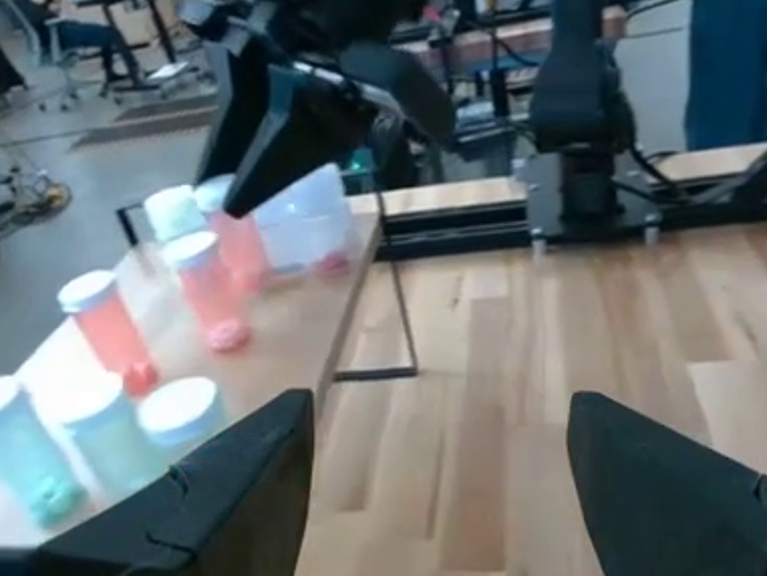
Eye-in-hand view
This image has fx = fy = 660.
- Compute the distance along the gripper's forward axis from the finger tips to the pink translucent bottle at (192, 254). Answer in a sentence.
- The approach depth from the fingertips to the pink translucent bottle at (192, 254) is about 22.1 cm.
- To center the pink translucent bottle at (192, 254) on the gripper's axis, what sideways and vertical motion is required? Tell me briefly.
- Shift 11.3 cm to the left and 3.1 cm down.
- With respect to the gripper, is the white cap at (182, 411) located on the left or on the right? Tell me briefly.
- The white cap at (182, 411) lies to the gripper's left.
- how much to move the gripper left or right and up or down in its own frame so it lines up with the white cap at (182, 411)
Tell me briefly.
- It's 8.2 cm to the left and 5.1 cm down.
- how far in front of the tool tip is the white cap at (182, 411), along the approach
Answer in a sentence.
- The forward offset of the white cap at (182, 411) from the gripper's fingertips along the gripper's pointing direction is 9.7 cm.
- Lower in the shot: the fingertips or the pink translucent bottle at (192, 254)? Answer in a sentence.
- In the shot, the fingertips appear lower than the pink translucent bottle at (192, 254).
